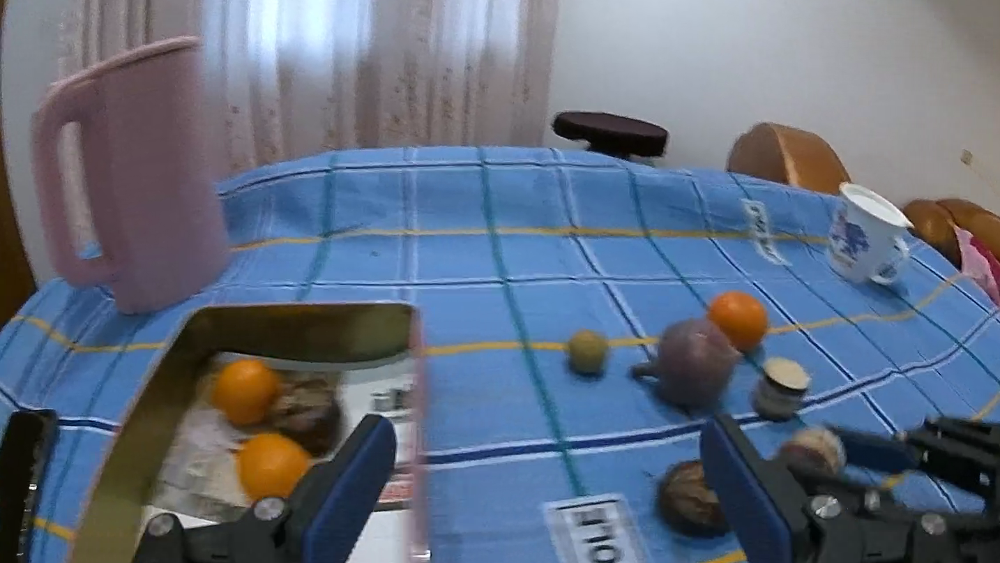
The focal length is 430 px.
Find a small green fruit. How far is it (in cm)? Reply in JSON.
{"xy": [586, 352], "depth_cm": 24.7}
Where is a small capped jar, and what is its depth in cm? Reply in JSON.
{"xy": [782, 386], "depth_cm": 21.9}
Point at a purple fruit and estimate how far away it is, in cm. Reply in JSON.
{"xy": [694, 361], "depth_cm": 21.5}
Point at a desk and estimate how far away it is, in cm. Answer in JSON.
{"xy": [489, 274], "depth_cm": 33.5}
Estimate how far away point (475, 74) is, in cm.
170.1
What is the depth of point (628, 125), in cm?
207.4
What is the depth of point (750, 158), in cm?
161.1
